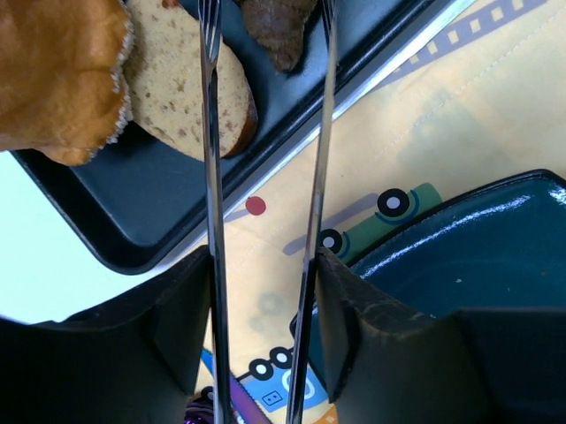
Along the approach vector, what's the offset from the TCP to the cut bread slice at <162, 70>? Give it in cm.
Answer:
12.0 centimeters.
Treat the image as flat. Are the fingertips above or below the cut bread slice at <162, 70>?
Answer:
Below.
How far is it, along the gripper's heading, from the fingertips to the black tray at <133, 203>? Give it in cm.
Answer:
9.3 centimeters.
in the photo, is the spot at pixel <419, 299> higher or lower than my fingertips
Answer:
Lower.
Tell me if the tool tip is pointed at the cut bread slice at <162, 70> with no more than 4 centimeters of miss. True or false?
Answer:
False.
